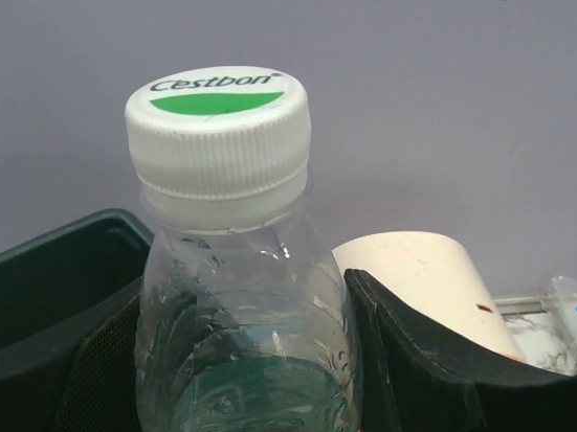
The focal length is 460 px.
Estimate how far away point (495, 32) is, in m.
0.438
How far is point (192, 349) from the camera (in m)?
0.097
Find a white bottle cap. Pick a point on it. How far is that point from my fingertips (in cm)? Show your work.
Where the fingertips would meet: pixel (254, 280), depth ≈ 14.9 cm
White bottle cap: pixel (218, 118), depth ≈ 8.1 cm
Ahead = object depth − fingertip depth = 8.1 − 14.9 = -6.8 cm
Right of the fingertips ≈ -0.3 cm
Down from the fingertips ≈ -3.7 cm
Straight-line distance = √(ahead² + right² + down²) = √((-6.8)² + (-0.3)² + (-3.7)²) = 7.7 cm
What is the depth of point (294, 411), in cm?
9.7
